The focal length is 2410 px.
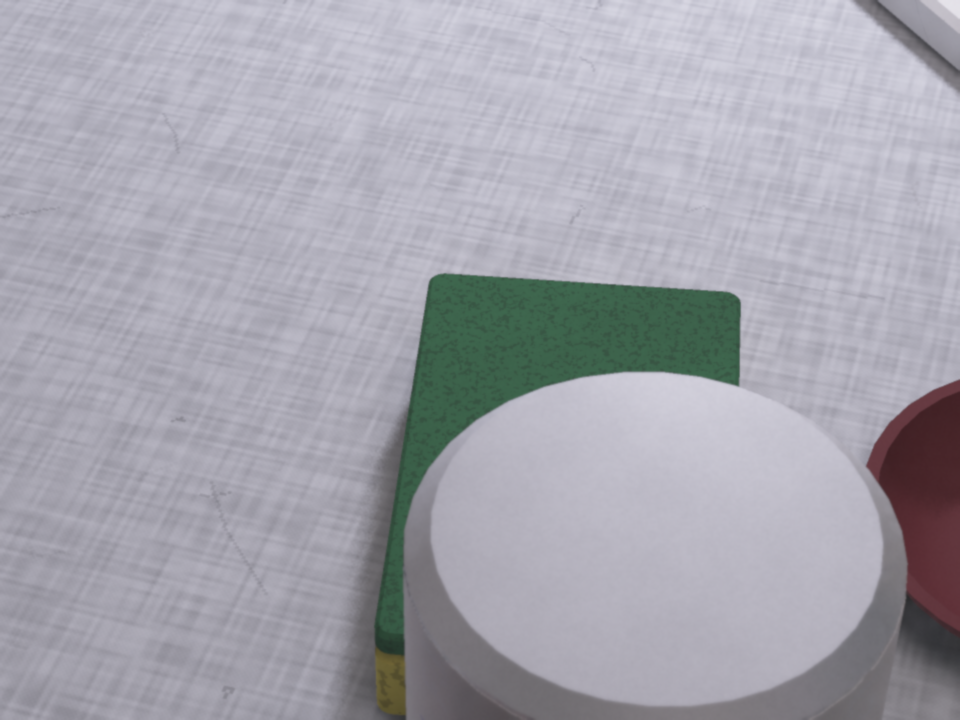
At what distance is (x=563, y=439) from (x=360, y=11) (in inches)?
11.49

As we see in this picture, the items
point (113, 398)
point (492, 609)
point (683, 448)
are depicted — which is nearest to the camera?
point (492, 609)

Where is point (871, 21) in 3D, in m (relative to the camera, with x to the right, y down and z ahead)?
(0.103, -0.089, 0.633)

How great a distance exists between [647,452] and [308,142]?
0.250m

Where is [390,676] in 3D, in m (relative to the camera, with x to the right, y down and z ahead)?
(-0.017, 0.060, 0.455)

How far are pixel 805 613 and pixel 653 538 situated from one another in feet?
0.082

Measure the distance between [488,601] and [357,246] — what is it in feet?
0.768

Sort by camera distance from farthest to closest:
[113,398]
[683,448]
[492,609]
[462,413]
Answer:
[113,398] > [462,413] > [683,448] > [492,609]

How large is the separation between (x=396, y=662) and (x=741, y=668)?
0.131 metres

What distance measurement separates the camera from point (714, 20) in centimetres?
63.2

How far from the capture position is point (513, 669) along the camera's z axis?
0.333 meters

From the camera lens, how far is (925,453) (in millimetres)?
502

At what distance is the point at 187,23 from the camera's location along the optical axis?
630 millimetres

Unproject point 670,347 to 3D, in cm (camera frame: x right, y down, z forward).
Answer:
(4.0, -0.3, 50.5)

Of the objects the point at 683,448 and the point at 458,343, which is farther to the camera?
the point at 458,343

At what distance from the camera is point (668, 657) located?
33.4 centimetres

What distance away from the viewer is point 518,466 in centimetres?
36.1

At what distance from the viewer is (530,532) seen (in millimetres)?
351

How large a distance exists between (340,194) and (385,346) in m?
0.055

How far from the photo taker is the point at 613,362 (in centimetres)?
50.1

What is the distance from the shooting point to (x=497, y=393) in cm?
49.4

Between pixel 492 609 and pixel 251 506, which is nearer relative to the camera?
pixel 492 609

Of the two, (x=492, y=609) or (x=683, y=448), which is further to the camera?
(x=683, y=448)
